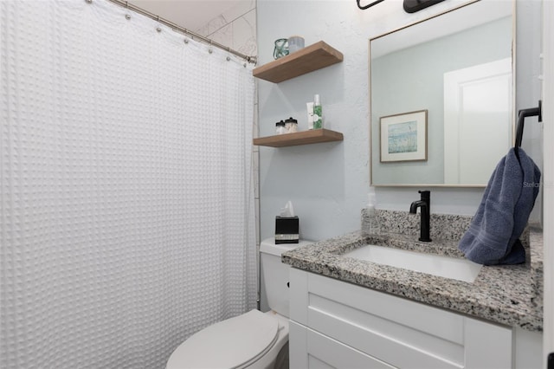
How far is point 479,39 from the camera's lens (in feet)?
3.34

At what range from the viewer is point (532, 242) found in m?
0.71

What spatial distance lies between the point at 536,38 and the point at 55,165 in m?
1.76

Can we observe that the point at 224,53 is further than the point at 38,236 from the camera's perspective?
Yes

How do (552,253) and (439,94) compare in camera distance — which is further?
(439,94)

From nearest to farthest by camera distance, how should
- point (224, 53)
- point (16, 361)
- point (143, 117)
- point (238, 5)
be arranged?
point (16, 361)
point (143, 117)
point (224, 53)
point (238, 5)

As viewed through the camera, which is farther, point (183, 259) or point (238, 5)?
point (238, 5)

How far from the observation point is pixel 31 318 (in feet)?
3.16

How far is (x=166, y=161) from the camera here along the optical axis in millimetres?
1347

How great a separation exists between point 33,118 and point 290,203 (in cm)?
117

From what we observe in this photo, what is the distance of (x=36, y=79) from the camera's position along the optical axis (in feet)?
3.20

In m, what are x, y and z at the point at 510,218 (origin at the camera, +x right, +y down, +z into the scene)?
(0.64, 0.09, 0.75)

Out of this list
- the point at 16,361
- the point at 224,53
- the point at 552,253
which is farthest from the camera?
the point at 224,53

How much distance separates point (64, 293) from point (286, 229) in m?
0.99

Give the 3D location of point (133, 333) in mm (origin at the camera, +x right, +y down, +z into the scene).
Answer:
(-644, 667, 1229)

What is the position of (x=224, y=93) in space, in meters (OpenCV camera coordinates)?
(-0.31, -0.53, 1.60)

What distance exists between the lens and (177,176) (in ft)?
4.55

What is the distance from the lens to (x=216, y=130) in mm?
1555

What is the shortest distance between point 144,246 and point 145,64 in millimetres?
847

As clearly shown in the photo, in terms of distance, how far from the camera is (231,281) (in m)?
1.64

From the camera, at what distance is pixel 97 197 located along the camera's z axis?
3.68 feet

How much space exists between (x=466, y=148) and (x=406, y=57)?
0.47 meters

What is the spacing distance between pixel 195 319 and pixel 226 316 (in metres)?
0.22
